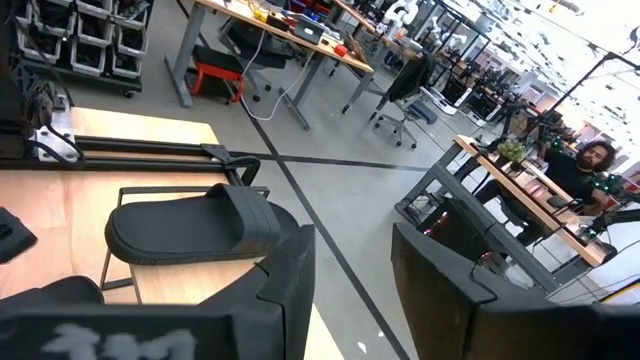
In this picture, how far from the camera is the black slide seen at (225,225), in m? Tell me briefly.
The distance between the lens and the black slide seen at (225,225) is 0.401 m.

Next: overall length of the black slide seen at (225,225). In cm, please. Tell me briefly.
The estimate for the length of the black slide seen at (225,225) is 23.2 cm.

